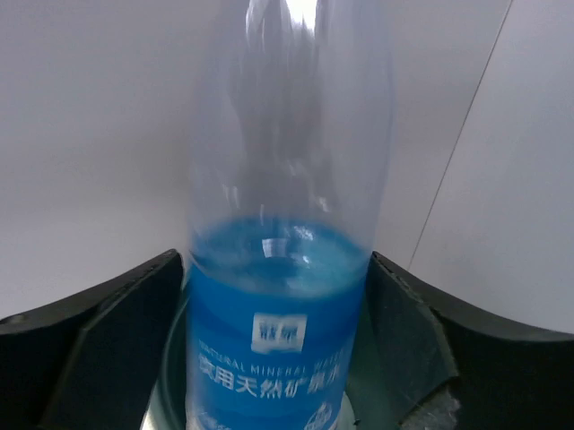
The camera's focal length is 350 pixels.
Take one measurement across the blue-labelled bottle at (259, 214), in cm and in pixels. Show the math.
True size ~ 20.2 cm
Edges: (190, 213), (377, 216)
Size in the image = sqrt((377 - 190)**2 + (216 - 213)**2) = 187 px
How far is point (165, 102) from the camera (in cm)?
25.3
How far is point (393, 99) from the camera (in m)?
0.303
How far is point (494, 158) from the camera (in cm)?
31.3
